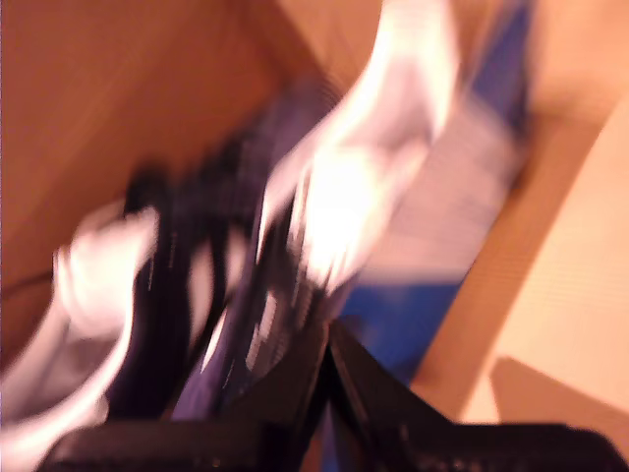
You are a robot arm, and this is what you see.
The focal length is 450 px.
[request] farther from camera: the spot at pixel (492, 324) than the spot at pixel (542, 15)? Write 1 for yes and 0 for no.
[reply] 0
[request] Please give distance of the spot at pixel (613, 255) from the spot at pixel (239, 410). [mm]
[reply] about 236 mm
[request] What distance separates the spot at pixel (537, 146) from the camera (mm)?
[reply] about 287 mm
[request] Does the spot at pixel (575, 191) appear closer to the camera than the spot at pixel (239, 410) in this picture? Write 1 for yes and 0 for no.
[reply] 0
[request] I want to know how far the spot at pixel (469, 237) is from the camera. [mm]
[reply] about 251 mm
